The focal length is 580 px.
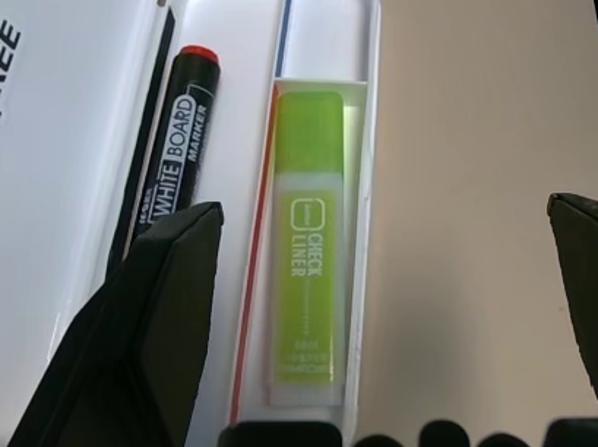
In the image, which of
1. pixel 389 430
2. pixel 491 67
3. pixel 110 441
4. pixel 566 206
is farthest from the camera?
pixel 491 67

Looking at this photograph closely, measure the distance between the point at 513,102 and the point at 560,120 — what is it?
0.019 metres

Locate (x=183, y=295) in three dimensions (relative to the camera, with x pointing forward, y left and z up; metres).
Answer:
(0.102, 0.020, -0.012)

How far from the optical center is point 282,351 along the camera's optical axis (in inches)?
7.35

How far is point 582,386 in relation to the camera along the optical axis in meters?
0.182

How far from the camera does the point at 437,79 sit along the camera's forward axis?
0.227 meters

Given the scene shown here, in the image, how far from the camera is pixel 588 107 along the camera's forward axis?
0.217 metres

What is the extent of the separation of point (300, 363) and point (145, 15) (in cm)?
14.8

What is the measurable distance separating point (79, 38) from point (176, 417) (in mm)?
157

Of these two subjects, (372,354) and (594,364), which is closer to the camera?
(594,364)

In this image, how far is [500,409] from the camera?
181 millimetres

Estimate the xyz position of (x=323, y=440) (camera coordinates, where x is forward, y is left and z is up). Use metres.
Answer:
(0.067, -0.003, -0.025)

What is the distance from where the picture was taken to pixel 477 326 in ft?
0.626

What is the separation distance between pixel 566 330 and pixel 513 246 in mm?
33

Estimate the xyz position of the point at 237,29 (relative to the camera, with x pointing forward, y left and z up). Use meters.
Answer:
(0.238, 0.025, 0.080)

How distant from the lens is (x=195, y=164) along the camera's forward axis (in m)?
0.209

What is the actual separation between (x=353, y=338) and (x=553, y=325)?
6.8cm

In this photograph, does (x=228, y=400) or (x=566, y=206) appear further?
(x=228, y=400)

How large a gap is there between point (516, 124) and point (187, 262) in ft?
0.524

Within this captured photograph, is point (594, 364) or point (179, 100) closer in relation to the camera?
point (594, 364)

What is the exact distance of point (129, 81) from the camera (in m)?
0.220

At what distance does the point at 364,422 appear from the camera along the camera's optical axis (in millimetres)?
183

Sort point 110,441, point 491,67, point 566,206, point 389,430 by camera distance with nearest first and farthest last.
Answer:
point 110,441 < point 566,206 < point 389,430 < point 491,67
